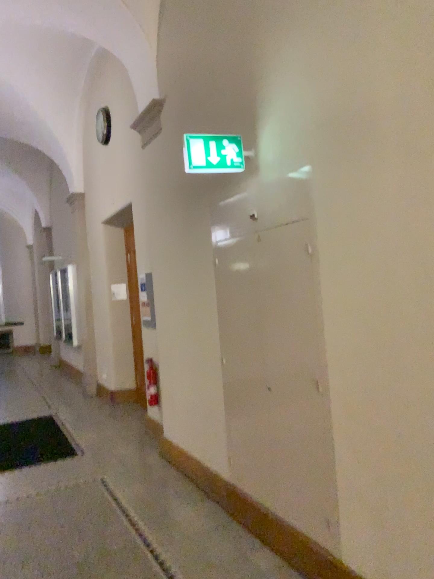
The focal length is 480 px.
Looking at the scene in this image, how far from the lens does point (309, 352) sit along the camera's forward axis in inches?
99.1

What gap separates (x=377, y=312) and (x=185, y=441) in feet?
8.61

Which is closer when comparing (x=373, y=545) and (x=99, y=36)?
(x=373, y=545)

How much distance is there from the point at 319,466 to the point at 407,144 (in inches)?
64.8

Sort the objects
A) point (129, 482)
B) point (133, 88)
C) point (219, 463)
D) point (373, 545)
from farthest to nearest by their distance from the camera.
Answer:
1. point (133, 88)
2. point (129, 482)
3. point (219, 463)
4. point (373, 545)

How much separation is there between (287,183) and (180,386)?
221 centimetres

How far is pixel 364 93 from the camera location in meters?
2.05

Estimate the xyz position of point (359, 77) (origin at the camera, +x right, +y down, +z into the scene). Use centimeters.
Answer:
(62, -89, 206)

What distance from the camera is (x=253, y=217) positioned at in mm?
2926

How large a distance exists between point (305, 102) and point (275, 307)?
1.12m

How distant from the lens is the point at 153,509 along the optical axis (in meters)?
3.62

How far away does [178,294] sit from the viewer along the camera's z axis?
403 centimetres

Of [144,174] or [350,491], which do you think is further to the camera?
[144,174]

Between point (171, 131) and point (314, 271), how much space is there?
2.18 m

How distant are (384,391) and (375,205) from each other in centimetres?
79

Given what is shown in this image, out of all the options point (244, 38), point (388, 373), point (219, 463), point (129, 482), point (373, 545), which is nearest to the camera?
point (388, 373)

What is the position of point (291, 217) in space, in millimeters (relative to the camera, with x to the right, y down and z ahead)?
(407, -355, 2574)

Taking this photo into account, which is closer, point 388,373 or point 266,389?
point 388,373

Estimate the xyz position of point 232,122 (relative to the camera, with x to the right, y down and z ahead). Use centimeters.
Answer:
(11, -104, 310)

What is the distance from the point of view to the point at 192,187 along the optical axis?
374 centimetres

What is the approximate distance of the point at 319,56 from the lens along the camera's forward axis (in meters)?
2.29

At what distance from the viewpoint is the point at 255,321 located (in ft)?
9.74

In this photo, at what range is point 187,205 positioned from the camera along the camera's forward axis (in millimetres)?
3830
